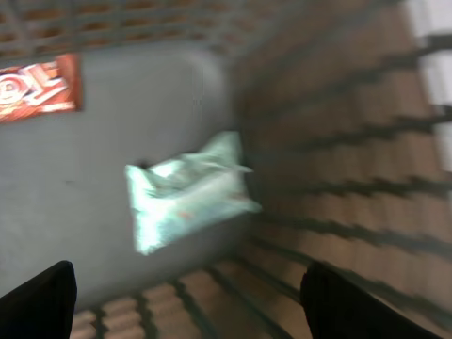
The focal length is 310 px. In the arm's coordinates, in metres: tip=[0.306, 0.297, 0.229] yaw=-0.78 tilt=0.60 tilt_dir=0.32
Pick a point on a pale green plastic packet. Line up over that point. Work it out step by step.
Pale green plastic packet: pixel (189, 191)
Where the gripper would land: (122, 218)
Gap right in the image ≈ 0.060 m
Gap up in the image ≈ 0.027 m
Image right, in the arm's axes = (cos(yaw), sin(yaw)) = (cos(-0.78), sin(-0.78)) = (0.711, -0.703)
Image up, in the arm's axes = (-sin(yaw), cos(yaw)) = (0.703, 0.711)
Move = gap right * image right + gap up * image up = 0.060 * (0.711, -0.703) + 0.027 * (0.703, 0.711) = (0.062, -0.023) m
Goal = tip + move = (0.306, 0.297) + (0.062, -0.023) = (0.368, 0.274) m
Distance to move = sqrt(0.062^2 + (-0.023)^2) = 0.066 m
Lined up before the move (within 0.02 m)? 0.066 >= 0.02, so no
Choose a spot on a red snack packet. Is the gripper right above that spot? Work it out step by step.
Red snack packet: pixel (13, 93)
Where the gripper would land: (122, 218)
Gap right in the image ≈ -0.096 m
Gap up in the image ≈ 0.108 m
Image right, in the arm's axes = (cos(yaw), sin(yaw)) = (cos(-0.78), sin(-0.78)) = (0.711, -0.703)
Image up, in the arm's axes = (-sin(yaw), cos(yaw)) = (0.703, 0.711)
Move = gap right * image right + gap up * image up = -0.096 * (0.711, -0.703) + 0.108 * (0.703, 0.711) = (0.008, 0.144) m
Goal = tip + move = (0.306, 0.297) + (0.008, 0.144) = (0.314, 0.441) m
Distance to move = sqrt(0.008^2 + 0.144^2) = 0.144 m
Lined up (within 0.02 m)? 0.144 >= 0.02, so no
